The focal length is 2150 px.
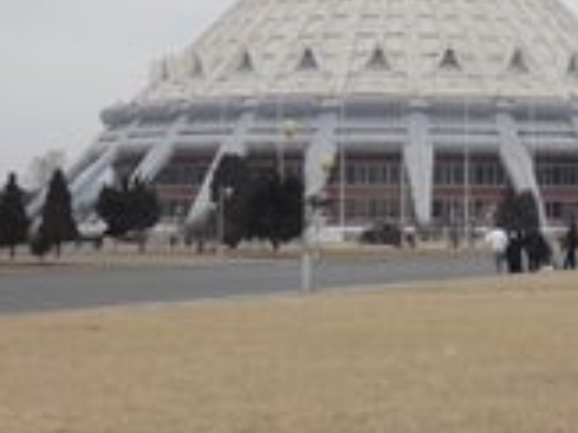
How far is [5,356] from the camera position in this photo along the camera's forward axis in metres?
20.1

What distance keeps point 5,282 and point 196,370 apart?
1139 inches

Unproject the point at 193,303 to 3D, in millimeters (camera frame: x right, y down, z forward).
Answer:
(-1481, 1351, 33793)

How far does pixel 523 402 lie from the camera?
14708 millimetres

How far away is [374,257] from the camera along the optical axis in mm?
77049

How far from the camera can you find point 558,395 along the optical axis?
15.3m

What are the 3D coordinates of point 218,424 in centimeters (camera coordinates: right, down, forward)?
(-43, 128, 1342)

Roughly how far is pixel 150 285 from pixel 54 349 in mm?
22224

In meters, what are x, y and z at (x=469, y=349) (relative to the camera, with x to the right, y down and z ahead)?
(1.73, 1.27, 20.50)

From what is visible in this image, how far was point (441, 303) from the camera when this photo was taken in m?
31.9

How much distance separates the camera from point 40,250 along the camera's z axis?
226 ft

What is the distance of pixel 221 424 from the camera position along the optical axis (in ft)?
44.0

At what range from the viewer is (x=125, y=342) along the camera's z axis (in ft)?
73.5

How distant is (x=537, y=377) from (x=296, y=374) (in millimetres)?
2012

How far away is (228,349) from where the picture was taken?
21.2 meters
